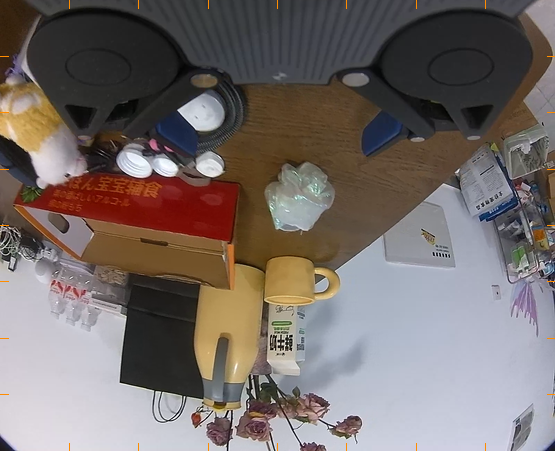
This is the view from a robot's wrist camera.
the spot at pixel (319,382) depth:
67.1 cm
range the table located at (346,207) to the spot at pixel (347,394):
68.2 cm
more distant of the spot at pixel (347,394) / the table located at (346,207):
The spot at pixel (347,394)
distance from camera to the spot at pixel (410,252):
95.9 cm
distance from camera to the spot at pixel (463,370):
76.8 cm
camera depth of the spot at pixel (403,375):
72.6 cm
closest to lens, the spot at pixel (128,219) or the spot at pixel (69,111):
The spot at pixel (69,111)
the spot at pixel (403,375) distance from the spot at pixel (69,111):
103.1 cm
